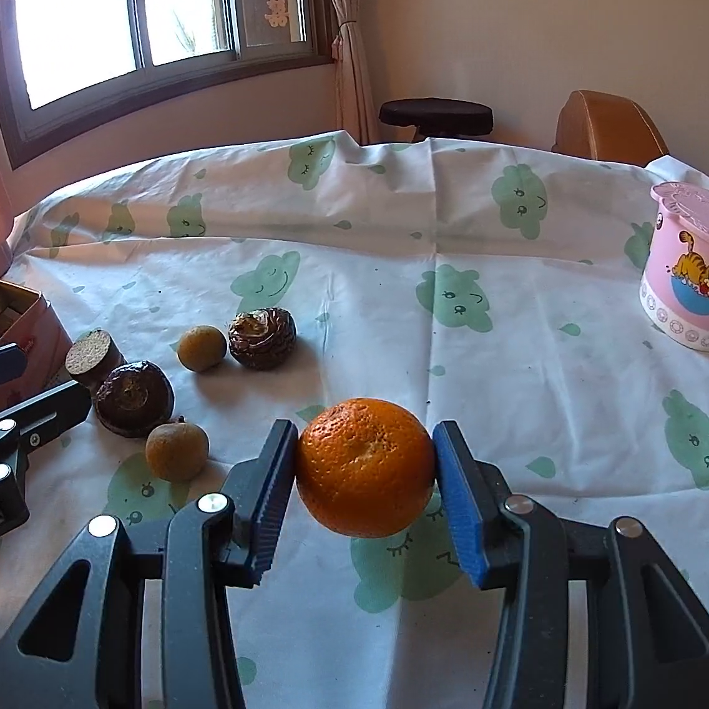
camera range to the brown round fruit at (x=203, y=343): 18.7 cm
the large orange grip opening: 4.0 cm
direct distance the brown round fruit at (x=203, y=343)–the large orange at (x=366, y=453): 12.2 cm
